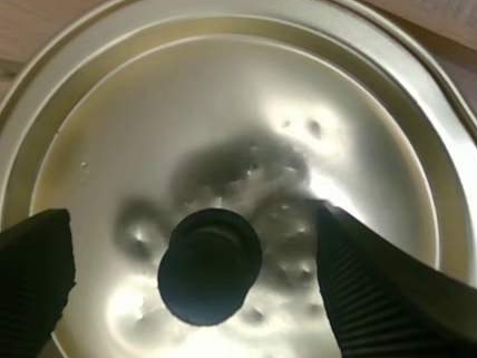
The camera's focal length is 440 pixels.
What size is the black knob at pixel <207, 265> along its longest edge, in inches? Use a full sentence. The true length of the black knob at pixel <207, 265>, not its pixel size, is 1.3 in.
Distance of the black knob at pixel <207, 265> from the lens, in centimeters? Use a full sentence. The black knob at pixel <207, 265> has a depth from the camera of 10.5 cm.
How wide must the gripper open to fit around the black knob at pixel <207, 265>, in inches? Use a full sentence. The physical width of the black knob at pixel <207, 265> comes out to 0.9 in.
